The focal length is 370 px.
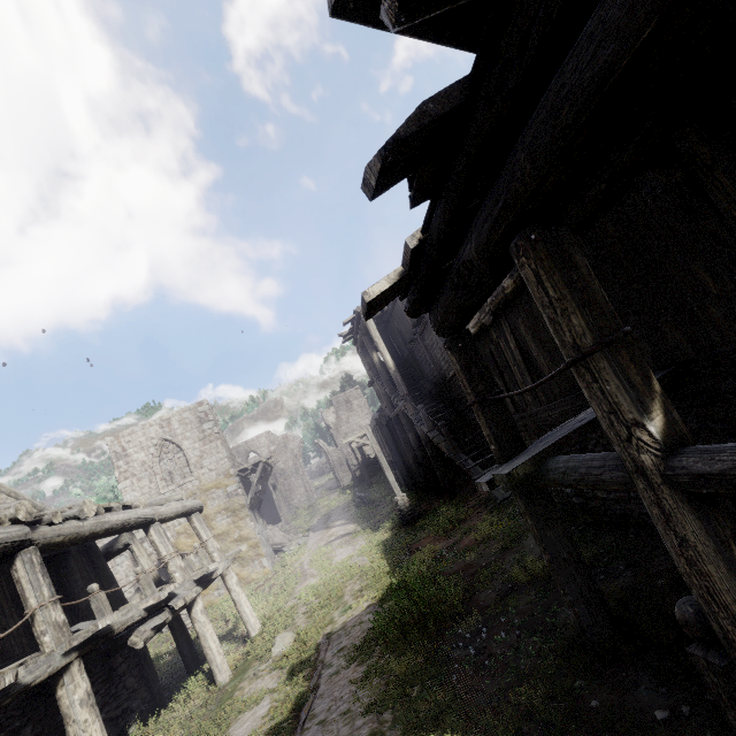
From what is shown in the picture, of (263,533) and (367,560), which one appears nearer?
(367,560)

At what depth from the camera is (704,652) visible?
272cm

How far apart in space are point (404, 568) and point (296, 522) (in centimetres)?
2899

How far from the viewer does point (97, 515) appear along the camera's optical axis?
29.3 ft

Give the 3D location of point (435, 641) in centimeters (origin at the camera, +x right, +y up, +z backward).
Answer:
(114, -462, -623)

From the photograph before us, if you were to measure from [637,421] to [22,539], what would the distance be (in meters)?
9.46

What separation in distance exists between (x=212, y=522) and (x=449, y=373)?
637 inches

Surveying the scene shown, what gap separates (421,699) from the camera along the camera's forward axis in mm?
4867

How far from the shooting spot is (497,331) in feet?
26.5

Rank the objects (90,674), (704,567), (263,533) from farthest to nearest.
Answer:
(263,533) → (90,674) → (704,567)

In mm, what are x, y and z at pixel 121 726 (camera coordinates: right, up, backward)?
(-5944, -8632, -8867)

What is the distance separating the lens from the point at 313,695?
6367 mm

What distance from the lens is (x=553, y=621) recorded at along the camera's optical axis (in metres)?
5.20

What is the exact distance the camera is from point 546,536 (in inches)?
175

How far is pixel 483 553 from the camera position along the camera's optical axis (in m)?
9.10

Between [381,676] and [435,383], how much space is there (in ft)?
49.5

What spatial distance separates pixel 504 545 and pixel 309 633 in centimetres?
528

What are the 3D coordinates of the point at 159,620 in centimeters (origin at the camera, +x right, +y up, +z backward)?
(-467, -565, -824)

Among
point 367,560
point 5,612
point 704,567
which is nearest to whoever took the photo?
point 704,567

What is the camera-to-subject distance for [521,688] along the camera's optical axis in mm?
4102

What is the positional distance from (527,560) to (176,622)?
39.3 feet

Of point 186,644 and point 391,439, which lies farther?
point 391,439

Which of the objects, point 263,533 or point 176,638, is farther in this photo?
point 263,533
